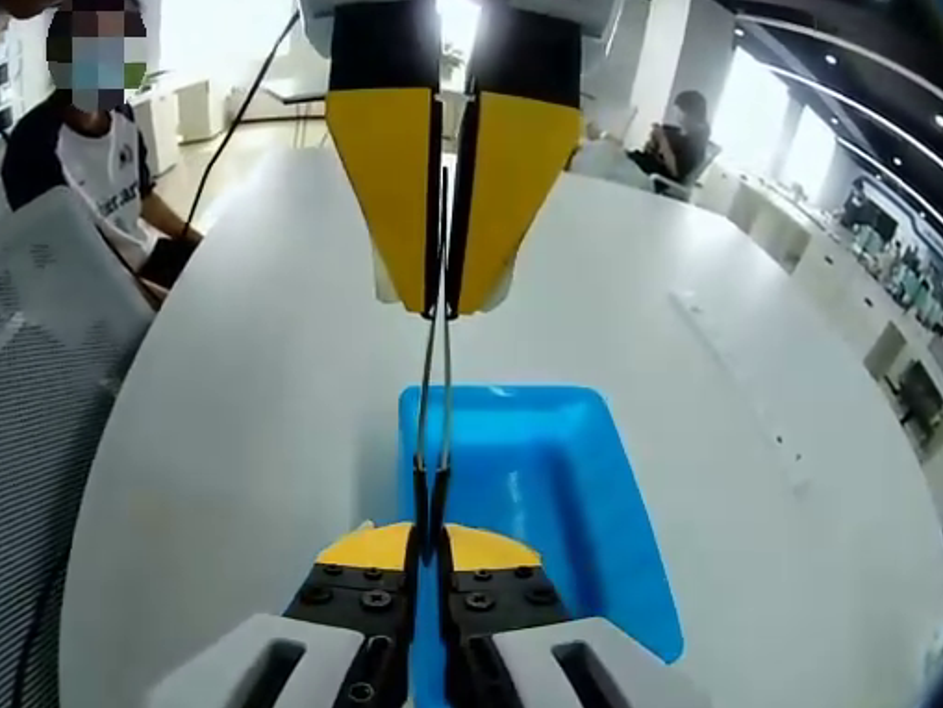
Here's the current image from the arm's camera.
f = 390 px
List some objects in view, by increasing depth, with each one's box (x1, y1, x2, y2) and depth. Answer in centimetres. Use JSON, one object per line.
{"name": "gray mesh chair", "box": [650, 143, 721, 202], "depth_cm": 168.3}
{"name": "white cabinet", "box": [726, 182, 767, 234], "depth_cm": 205.8}
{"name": "white cabinet", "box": [130, 89, 180, 178], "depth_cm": 206.8}
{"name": "white cabinet", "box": [689, 165, 741, 217], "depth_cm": 228.4}
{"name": "white cabinet", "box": [176, 80, 226, 143], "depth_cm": 282.3}

